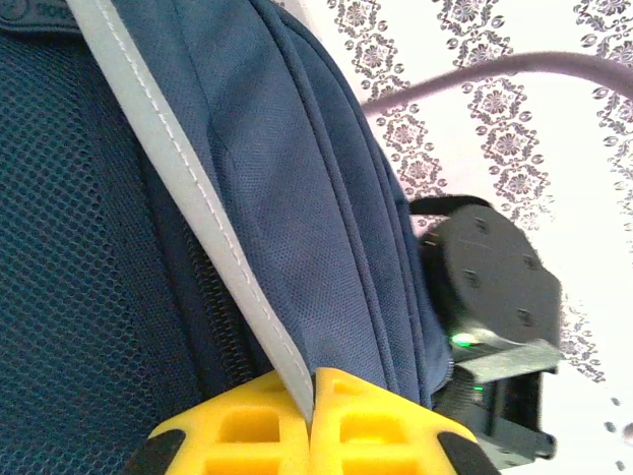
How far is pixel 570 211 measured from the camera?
54.1cm

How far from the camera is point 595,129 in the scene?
479 mm

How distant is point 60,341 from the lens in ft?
0.284

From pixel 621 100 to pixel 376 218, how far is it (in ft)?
1.564

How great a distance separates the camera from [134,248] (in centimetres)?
9.5

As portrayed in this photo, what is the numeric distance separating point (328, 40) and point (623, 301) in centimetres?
56.4

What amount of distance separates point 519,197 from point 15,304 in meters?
0.601

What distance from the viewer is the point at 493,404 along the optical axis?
8.22 inches

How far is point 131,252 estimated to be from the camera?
9.4cm

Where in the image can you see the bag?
(296,178)

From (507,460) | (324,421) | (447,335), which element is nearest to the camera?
(324,421)

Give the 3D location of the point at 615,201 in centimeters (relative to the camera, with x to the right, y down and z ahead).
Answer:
(37.8, -4.5, 50.8)

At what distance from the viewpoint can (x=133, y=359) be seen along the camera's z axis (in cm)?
9.0

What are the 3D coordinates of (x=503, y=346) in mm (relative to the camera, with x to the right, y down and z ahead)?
(68, 39, 144)

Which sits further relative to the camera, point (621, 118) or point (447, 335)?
point (621, 118)

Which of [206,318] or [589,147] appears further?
[589,147]

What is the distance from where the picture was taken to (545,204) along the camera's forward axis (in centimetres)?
55.4
